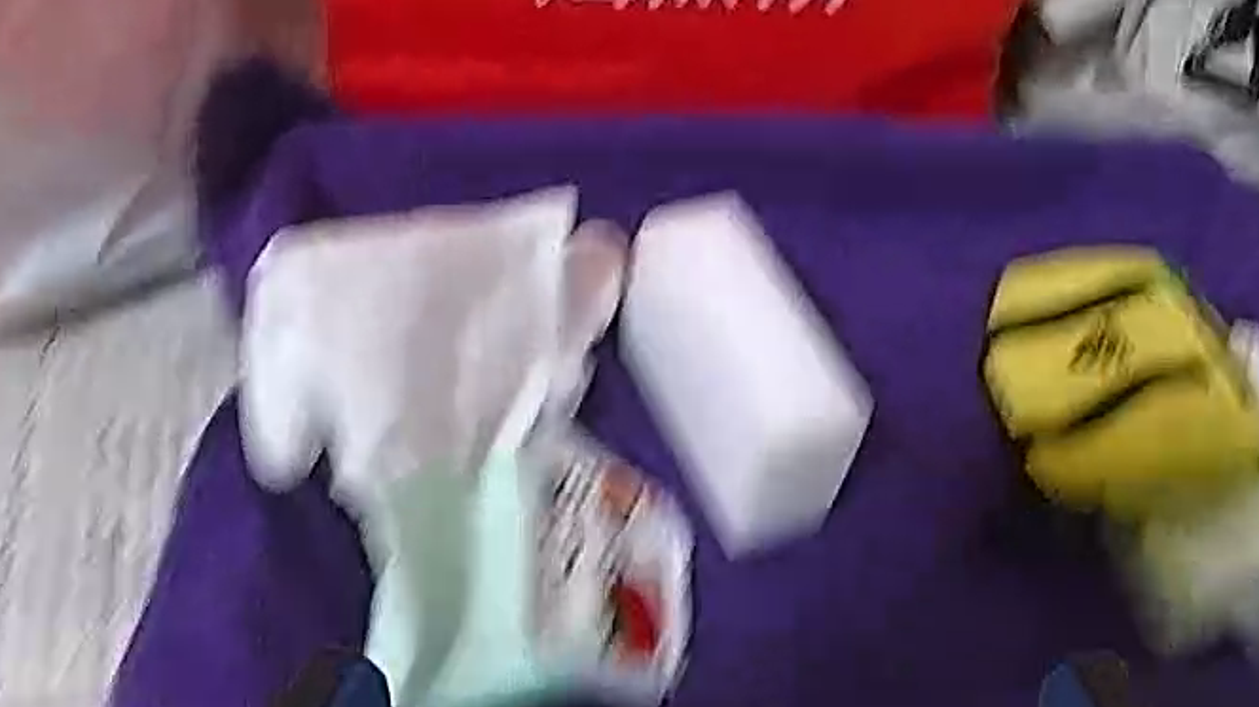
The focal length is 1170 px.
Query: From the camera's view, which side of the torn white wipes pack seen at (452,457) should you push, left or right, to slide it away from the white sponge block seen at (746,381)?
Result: right
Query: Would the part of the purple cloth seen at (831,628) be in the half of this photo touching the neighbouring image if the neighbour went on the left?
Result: no
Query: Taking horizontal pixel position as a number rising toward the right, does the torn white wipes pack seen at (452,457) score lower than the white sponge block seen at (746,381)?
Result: yes
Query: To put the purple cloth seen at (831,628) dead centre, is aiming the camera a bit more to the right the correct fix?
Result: yes
